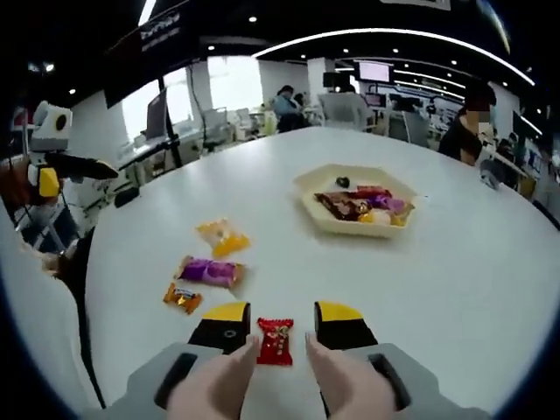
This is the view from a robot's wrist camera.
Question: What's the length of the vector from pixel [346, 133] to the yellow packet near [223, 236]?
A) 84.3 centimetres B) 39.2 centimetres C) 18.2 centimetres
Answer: A

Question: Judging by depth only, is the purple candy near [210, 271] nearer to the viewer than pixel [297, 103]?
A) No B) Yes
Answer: B

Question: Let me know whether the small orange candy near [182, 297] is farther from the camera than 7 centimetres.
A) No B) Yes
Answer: B

